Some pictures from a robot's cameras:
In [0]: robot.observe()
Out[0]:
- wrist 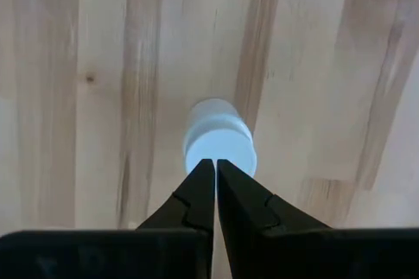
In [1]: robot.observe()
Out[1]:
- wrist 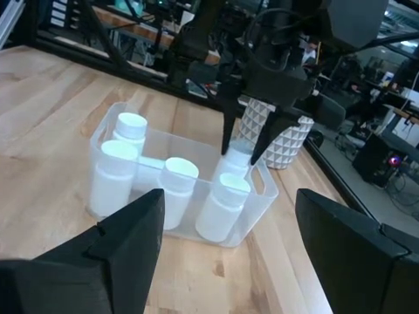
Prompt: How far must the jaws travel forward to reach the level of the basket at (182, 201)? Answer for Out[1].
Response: Estimated 15.0 cm.

